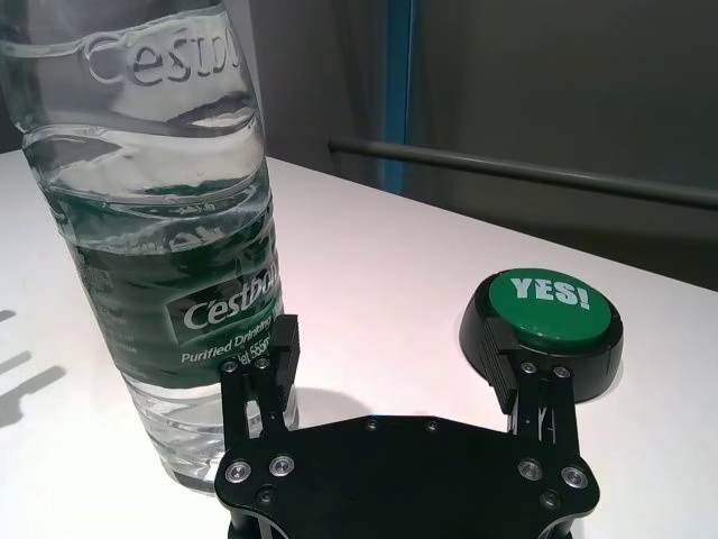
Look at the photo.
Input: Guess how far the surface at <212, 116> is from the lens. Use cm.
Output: The surface at <212, 116> sits about 10.8 cm away.
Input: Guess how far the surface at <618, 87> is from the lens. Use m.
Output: Approximately 0.531 m.
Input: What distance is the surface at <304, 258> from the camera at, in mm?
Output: 351 mm or so.
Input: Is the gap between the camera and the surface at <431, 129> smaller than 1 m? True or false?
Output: True
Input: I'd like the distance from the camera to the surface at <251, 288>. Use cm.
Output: The surface at <251, 288> sits about 13.8 cm away.
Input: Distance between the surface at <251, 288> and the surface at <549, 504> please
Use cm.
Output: Estimated: 9.7 cm.
